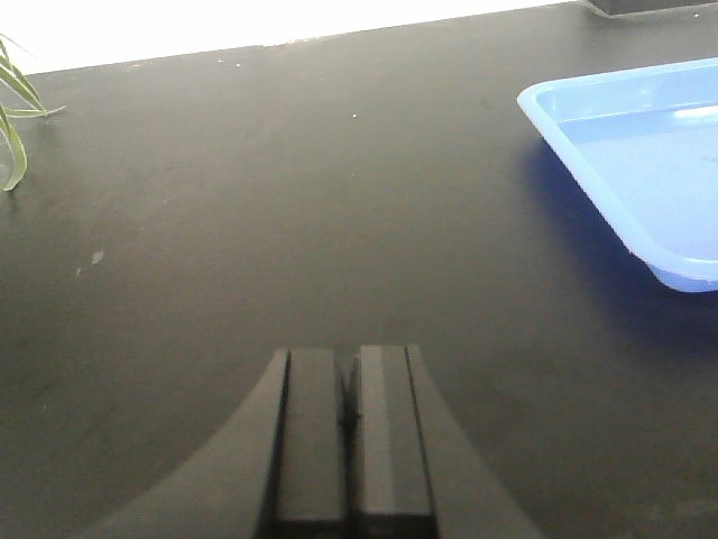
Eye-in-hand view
### How far back from the lens is the spot at (220, 99)? Use centimeters.
~61.4 centimeters

### How far back from the lens is the spot at (241, 349)? Use centimeters.
~29.5 centimeters

### How far back from the lens is the spot at (95, 128)? Use centimeters.
~59.0 centimeters

### How far back from the lens is the spot at (178, 118)? Use centimeters.
~58.1 centimeters

### How far back from the lens is the spot at (592, 377)? Use centimeters.
~25.1 centimeters

### How far back from the lens is the spot at (574, 89)? Use centimeters.
~44.7 centimeters

